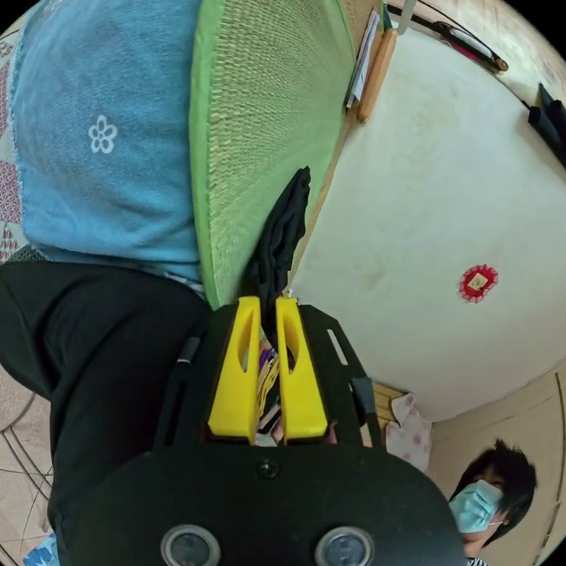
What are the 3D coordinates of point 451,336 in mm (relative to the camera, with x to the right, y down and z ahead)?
(1457, 409, 1484)

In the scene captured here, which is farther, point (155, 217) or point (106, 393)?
point (155, 217)

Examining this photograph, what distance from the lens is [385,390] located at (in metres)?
2.269

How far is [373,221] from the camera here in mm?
1165

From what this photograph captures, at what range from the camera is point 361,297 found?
157.6 centimetres

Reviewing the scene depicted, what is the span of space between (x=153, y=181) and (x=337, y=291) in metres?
1.555

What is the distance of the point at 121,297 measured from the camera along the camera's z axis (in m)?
0.194

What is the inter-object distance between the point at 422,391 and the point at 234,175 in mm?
2982

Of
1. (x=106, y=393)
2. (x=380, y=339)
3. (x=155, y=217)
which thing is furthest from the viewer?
(x=380, y=339)

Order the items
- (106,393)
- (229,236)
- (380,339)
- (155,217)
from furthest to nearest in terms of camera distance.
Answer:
(380,339) > (229,236) > (155,217) > (106,393)

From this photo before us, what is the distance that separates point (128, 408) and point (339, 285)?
153.9 centimetres

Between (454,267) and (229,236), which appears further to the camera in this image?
(454,267)

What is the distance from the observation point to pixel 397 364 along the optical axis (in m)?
1.980

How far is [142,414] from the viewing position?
0.139m

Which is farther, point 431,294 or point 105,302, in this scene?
point 431,294

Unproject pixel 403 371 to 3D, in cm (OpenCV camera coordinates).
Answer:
(135.0, 93.8, 203.2)

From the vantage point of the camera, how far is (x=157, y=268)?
24.4cm

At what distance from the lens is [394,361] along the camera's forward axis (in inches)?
77.61

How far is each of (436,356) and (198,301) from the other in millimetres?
2250

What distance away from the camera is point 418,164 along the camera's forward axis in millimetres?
852

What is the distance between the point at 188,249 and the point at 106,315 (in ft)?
0.378

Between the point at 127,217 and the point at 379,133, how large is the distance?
1.098 m

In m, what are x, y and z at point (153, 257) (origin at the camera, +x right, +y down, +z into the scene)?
(-0.147, -0.032, 0.219)
